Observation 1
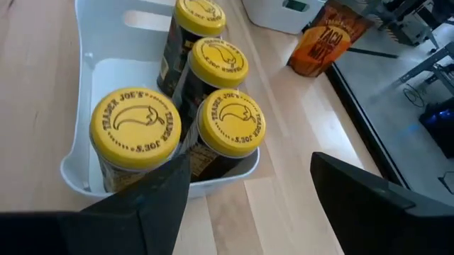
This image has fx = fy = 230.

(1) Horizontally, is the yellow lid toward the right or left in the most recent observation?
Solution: left
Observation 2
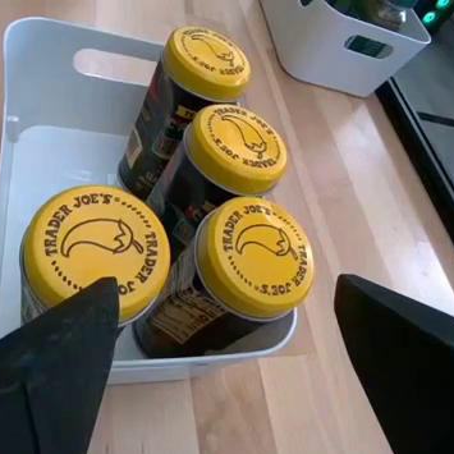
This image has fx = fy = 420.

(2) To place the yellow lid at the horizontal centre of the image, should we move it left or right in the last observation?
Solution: right
